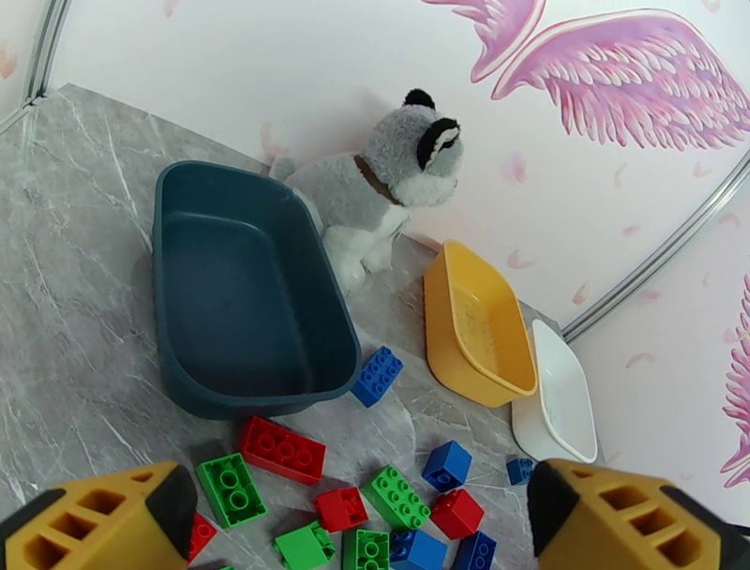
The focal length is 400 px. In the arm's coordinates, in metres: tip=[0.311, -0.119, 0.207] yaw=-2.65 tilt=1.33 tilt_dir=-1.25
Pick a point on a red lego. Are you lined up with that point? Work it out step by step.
Red lego: at (272, 448)
Going straight down, the gripper lands at: (202, 540)
Offset right in the picture ~ 0.041 m
Offset up in the picture ~ 0.083 m
Picture right, in the arm's axes = (cos(yaw), sin(yaw)) = (cos(-2.65), sin(-2.65)) = (-0.882, -0.472)
Picture up, in the arm's axes = (-sin(yaw), cos(yaw)) = (0.472, -0.882)
Move = offset right * picture right + offset up * picture up = 0.041 * (-0.882, -0.472) + 0.083 * (0.472, -0.882) = (0.003, -0.093) m
Target = tip + move = (0.311, -0.119) + (0.003, -0.093) = (0.314, -0.212) m
Length of the move = sqrt(0.003**2 + (-0.093)**2) = 0.093 m
Lined up (within 0.02 m)? 0.093 >= 0.02, so no
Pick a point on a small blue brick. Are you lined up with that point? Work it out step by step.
Small blue brick: at (446, 470)
Going straight down, the gripper lands at: (202, 540)
Offset right in the picture ~ 0.211 m
Offset up in the picture ~ 0.098 m
Picture right, in the arm's axes = (cos(yaw), sin(yaw)) = (cos(-2.65), sin(-2.65)) = (-0.882, -0.472)
Picture up, in the arm's axes = (-sin(yaw), cos(yaw)) = (0.472, -0.882)
Move = offset right * picture right + offset up * picture up = 0.211 * (-0.882, -0.472) + 0.098 * (0.472, -0.882) = (-0.140, -0.186) m
Target = tip + move = (0.311, -0.119) + (-0.140, -0.186) = (0.171, -0.305) m
Length of the move = sqrt((-0.140)**2 + (-0.186)**2) = 0.233 m
Lined up (within 0.02 m)? 0.233 >= 0.02, so no
